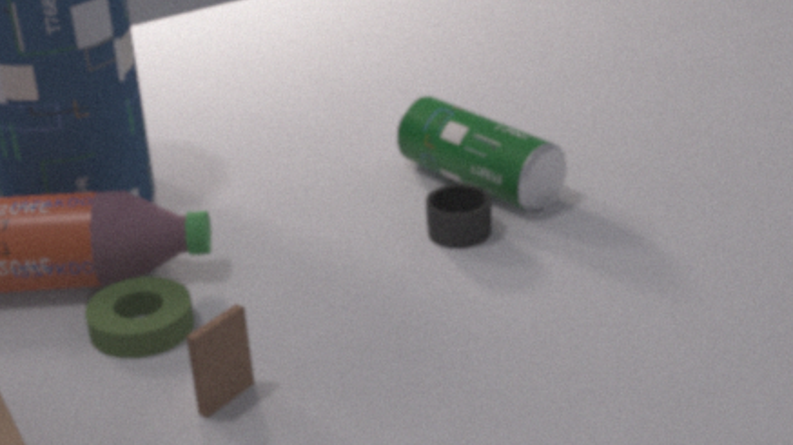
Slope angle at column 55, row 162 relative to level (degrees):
89
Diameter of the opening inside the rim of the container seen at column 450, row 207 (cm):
4
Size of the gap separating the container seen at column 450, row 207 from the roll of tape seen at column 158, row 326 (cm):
18
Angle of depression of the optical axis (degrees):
30
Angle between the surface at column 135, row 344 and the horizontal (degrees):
90
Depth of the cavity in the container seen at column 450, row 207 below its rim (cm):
2
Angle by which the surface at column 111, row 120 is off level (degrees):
89
